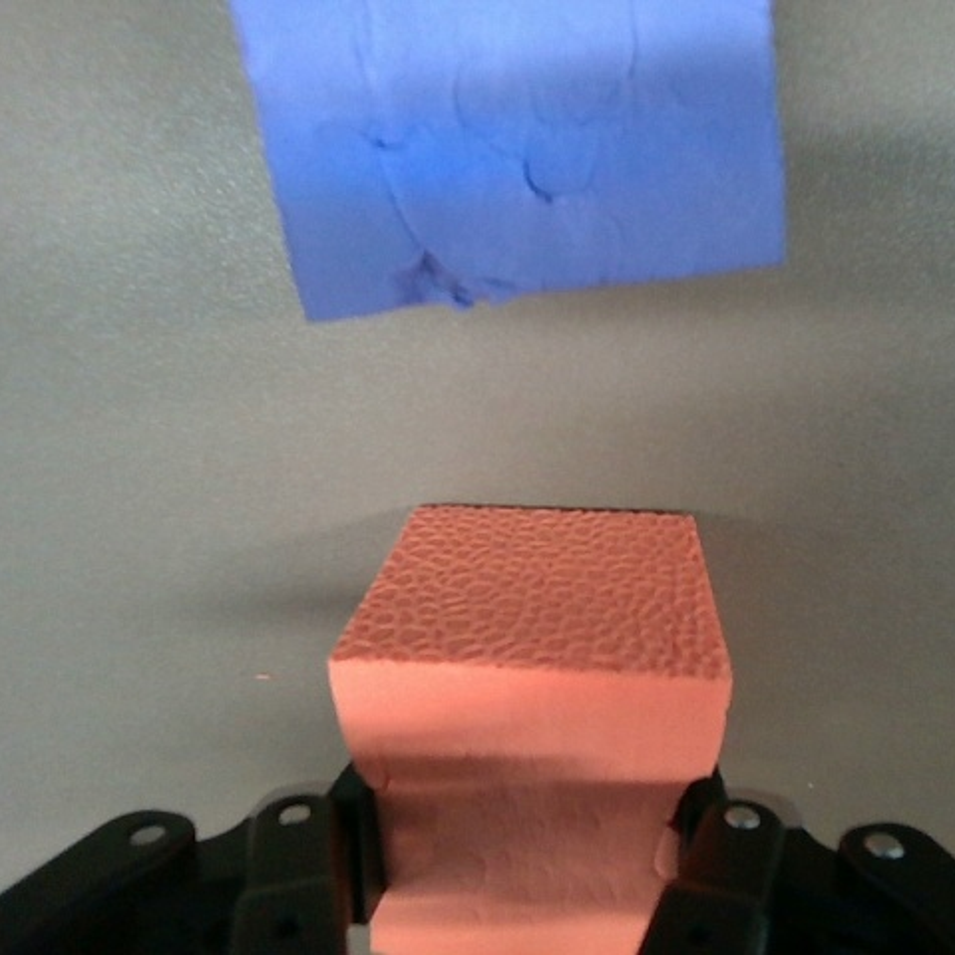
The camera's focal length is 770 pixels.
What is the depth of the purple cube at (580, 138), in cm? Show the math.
Physical span ≈ 5.9 cm
Opposite edges: (266, 161), (778, 125)
Span in pixels = √((778 - 266)² + (161 - 125)²) = 513 px
Depth = focal length · physical span / span in pixels = 770 · 5.9 / 513 = 8.9 cm
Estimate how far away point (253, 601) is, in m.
0.173
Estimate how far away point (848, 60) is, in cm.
13.8
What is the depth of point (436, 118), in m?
0.086
